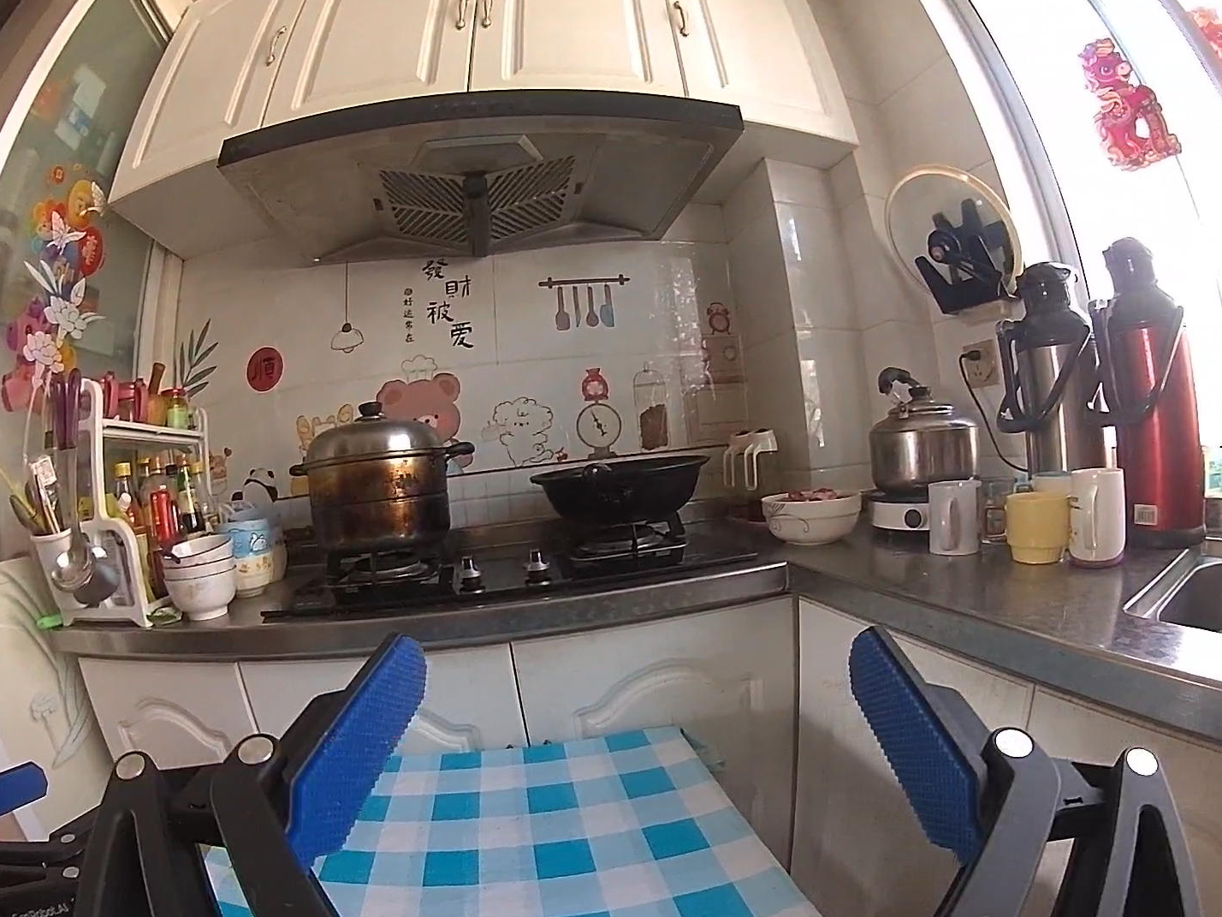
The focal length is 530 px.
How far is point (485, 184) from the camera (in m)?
0.783
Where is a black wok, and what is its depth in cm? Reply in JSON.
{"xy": [640, 490], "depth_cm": 84.6}
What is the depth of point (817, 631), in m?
0.695
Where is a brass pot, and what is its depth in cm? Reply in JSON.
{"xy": [374, 471], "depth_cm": 74.0}
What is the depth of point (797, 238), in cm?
103.4
